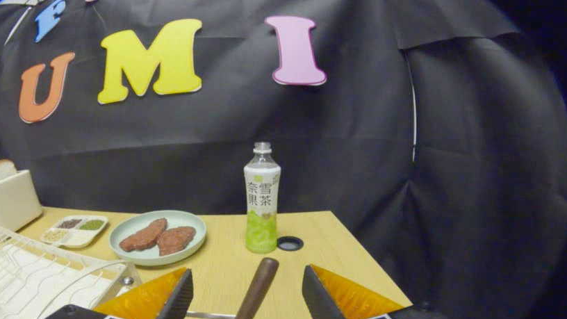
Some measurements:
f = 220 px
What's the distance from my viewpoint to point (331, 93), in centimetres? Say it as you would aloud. Sixty-seven centimetres.
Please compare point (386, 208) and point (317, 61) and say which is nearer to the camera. Point (317, 61).
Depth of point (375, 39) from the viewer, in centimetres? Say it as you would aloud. Sixty-six centimetres.
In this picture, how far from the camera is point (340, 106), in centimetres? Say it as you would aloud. Sixty-eight centimetres.
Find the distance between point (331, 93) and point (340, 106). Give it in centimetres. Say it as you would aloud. Five centimetres.
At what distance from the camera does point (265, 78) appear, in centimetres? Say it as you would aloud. Sixty-three centimetres.
